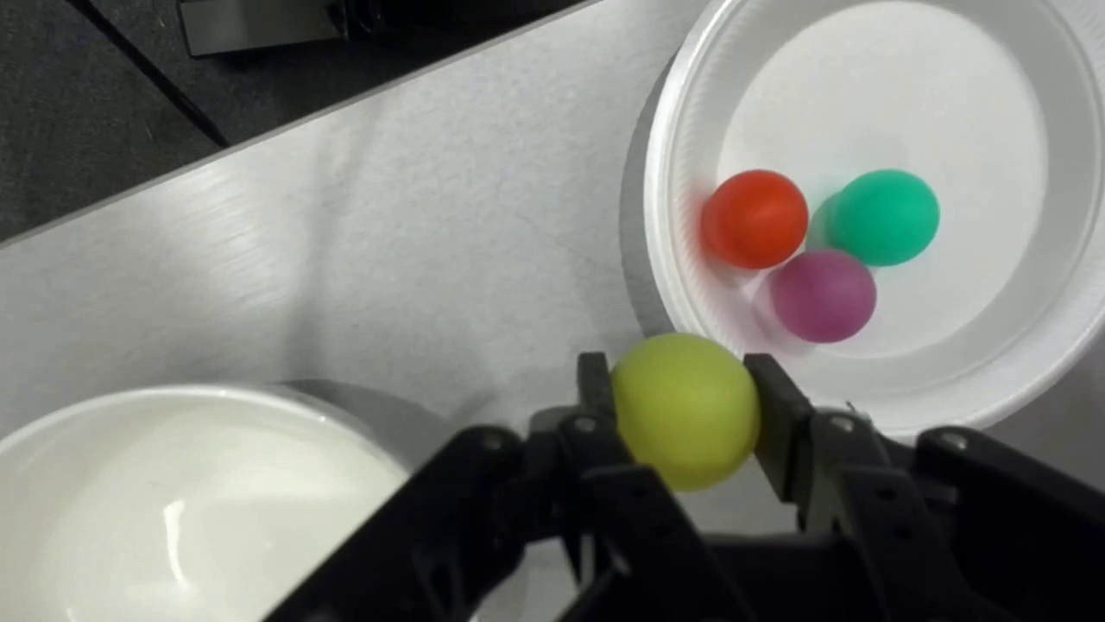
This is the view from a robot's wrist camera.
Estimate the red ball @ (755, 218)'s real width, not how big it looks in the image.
4.4 cm
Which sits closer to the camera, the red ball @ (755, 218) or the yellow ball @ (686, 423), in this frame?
the yellow ball
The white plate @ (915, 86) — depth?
27.5 cm
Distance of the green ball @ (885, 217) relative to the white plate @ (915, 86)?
7.3 cm
